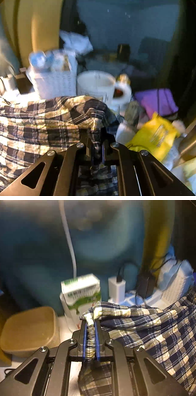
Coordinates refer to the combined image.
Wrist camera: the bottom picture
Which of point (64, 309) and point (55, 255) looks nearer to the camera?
point (55, 255)

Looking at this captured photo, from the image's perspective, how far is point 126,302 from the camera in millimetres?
244

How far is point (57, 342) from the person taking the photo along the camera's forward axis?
159 millimetres

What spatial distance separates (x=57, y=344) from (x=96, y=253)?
0.198 meters

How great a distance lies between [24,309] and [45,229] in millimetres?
228

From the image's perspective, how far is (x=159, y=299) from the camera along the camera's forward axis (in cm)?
27.3

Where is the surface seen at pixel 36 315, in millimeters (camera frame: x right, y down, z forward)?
(-146, 42, 182)

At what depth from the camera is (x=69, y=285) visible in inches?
6.24

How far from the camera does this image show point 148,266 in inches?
9.02

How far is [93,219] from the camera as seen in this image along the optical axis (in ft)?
0.357

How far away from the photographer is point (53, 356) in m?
0.058

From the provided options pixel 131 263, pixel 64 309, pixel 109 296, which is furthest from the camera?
pixel 109 296

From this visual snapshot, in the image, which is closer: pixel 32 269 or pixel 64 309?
pixel 32 269

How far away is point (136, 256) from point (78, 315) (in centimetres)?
18.4

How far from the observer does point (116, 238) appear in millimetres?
143

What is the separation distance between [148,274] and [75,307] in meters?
0.205

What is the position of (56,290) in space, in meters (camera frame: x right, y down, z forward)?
(-0.098, -0.019, 0.203)
